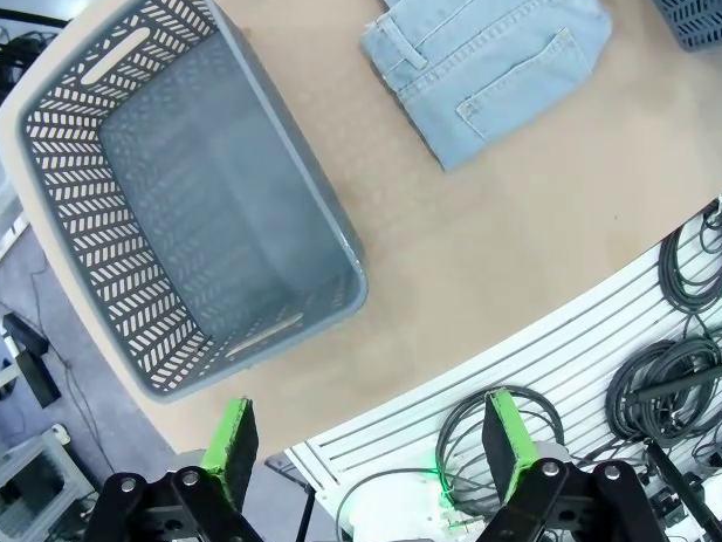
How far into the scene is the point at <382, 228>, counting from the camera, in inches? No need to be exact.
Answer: 16 inches, roughly.
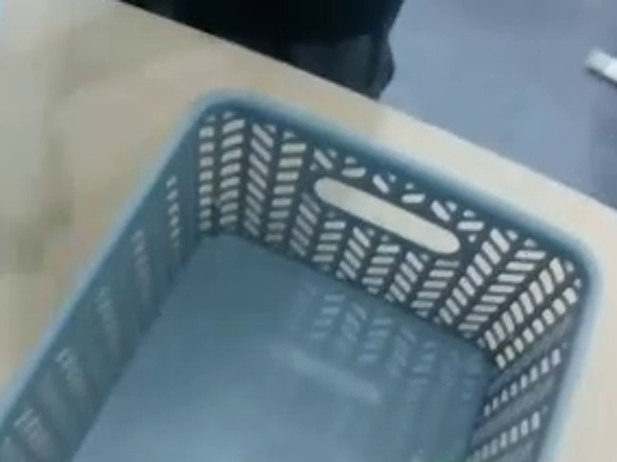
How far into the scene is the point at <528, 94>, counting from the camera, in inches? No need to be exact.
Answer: 72 inches, roughly.
